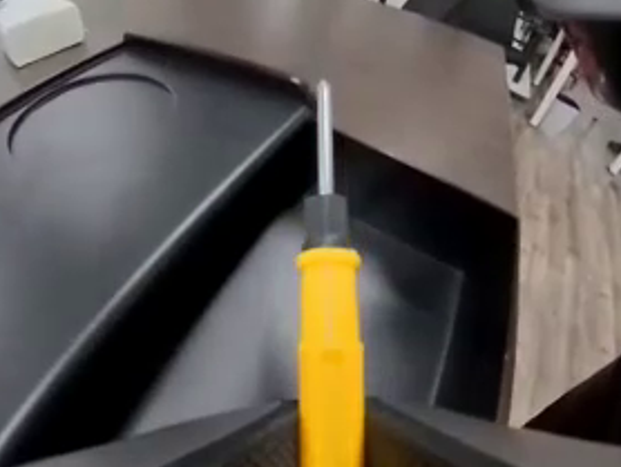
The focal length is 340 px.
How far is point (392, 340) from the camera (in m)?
0.165
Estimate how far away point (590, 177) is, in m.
1.728
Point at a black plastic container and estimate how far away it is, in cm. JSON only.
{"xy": [110, 186], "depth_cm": 11.6}
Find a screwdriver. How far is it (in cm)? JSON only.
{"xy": [333, 385], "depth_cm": 10.2}
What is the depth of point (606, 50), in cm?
11.3
